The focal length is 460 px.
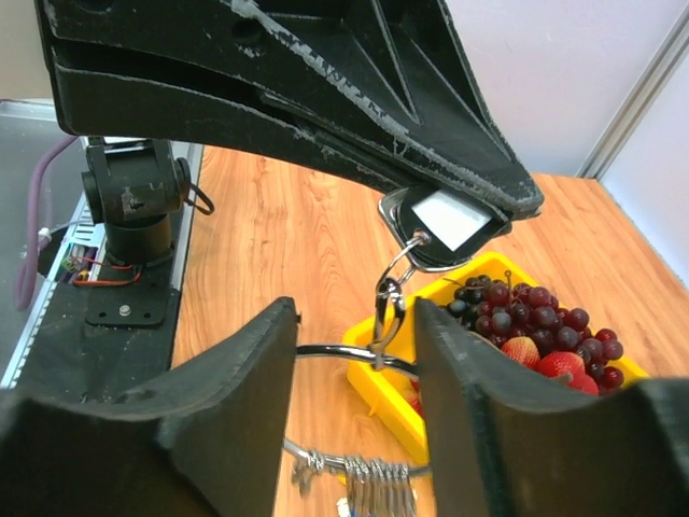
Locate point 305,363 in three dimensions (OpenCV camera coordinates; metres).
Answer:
(-0.039, 0.104, 0.462)

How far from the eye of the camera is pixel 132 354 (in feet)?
1.409

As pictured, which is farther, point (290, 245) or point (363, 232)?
point (363, 232)

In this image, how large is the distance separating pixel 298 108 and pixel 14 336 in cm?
43.4

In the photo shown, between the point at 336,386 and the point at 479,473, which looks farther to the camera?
the point at 336,386

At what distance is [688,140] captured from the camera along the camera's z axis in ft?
2.297

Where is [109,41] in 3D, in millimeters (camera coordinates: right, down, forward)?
(-53, -49, 104)

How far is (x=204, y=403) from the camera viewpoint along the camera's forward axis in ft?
0.230

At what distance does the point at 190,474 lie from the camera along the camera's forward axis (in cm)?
6.1

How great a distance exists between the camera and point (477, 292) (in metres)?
0.498

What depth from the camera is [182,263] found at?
1.704 feet

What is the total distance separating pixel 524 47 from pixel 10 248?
742 millimetres

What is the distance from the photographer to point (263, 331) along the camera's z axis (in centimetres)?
11.3

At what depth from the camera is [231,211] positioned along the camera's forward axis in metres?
0.598

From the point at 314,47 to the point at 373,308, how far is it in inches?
16.68

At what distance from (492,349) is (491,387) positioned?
0.079 feet

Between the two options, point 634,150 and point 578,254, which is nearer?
point 578,254

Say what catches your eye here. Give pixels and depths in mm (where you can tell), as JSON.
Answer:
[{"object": "keyring", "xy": [337, 351]}, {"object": "keys", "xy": [375, 485]}, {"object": "flat black fob", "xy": [445, 221], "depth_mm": 111}]
